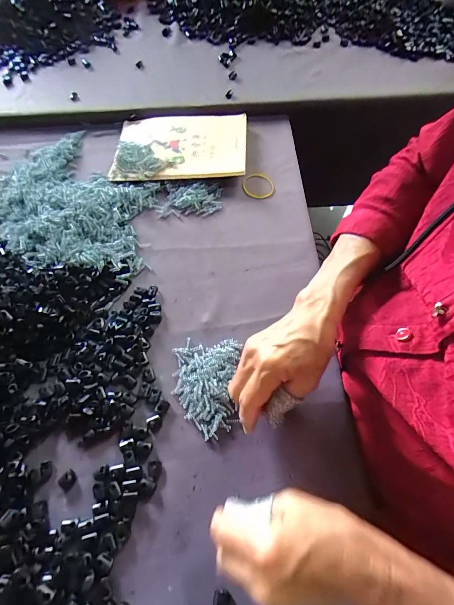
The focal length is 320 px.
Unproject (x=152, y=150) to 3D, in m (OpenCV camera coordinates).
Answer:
(-0.118, -0.240, 0.499)

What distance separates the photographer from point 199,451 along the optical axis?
0.311 metres

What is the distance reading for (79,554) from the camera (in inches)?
10.77

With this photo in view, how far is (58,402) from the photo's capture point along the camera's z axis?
1.072 ft

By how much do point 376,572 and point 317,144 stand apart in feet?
2.118

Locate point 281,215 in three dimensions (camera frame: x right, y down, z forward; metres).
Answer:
(0.076, -0.124, 0.448)

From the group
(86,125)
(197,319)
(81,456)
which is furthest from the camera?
(86,125)

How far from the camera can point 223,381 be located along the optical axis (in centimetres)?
33.5

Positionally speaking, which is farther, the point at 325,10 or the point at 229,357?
the point at 325,10

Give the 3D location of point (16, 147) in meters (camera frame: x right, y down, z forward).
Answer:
(-0.359, -0.266, 0.540)

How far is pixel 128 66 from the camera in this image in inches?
25.22

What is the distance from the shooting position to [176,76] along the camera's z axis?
2.132 feet

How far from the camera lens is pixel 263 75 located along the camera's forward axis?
1.970 ft

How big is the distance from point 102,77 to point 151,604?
821 mm

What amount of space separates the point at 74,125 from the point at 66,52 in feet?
0.707

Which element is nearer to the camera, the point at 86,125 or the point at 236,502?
the point at 236,502

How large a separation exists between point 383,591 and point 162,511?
0.183 m

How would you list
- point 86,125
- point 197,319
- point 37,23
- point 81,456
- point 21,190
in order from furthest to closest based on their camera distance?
point 37,23, point 86,125, point 21,190, point 197,319, point 81,456

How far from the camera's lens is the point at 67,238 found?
41.3 cm

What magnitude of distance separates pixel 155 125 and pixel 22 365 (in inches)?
16.79

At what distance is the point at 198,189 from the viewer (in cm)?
46.5

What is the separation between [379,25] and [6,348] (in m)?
0.844
